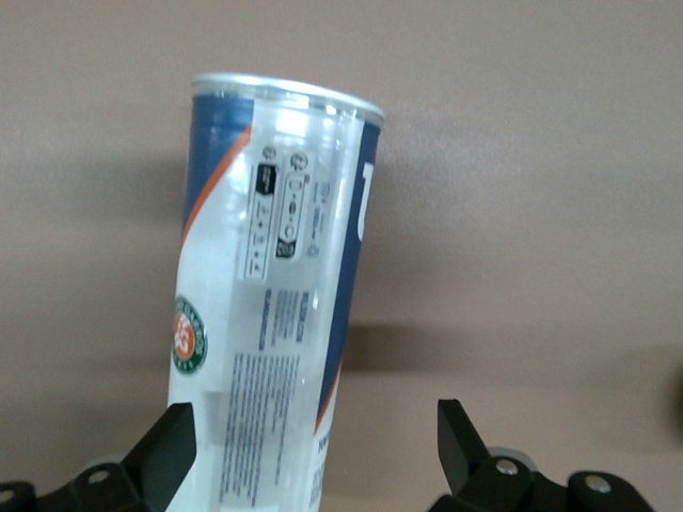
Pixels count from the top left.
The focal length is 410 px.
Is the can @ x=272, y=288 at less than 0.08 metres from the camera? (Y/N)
N

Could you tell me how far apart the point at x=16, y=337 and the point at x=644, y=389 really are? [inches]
Roughly 13.7 inches.

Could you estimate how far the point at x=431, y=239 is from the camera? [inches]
I'd estimate 8.3 inches.

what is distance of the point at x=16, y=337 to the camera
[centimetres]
The depth is 22.6 centimetres.

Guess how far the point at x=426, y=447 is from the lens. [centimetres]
I'd say 23.5 centimetres.

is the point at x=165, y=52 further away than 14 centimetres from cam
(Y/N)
Y

